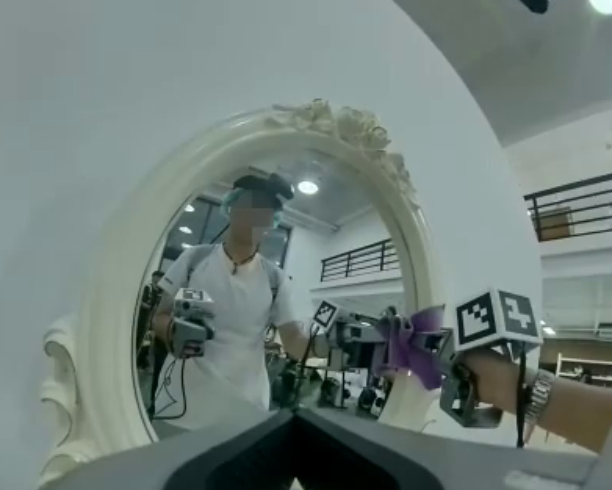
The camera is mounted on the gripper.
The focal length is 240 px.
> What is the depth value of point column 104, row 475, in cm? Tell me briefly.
Relative to the camera, point column 104, row 475 sits at a depth of 3.2 cm.
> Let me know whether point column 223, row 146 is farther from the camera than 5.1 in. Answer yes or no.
Yes
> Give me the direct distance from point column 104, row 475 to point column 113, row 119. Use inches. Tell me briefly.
The real-world distance between point column 104, row 475 and point column 113, row 119 is approximately 13.5 in.
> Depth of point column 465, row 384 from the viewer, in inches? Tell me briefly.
From the lens, point column 465, row 384 is about 9.1 in away.
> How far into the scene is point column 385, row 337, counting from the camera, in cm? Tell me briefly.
The depth of point column 385, row 337 is 39.0 cm.
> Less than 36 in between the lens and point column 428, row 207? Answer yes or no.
Yes
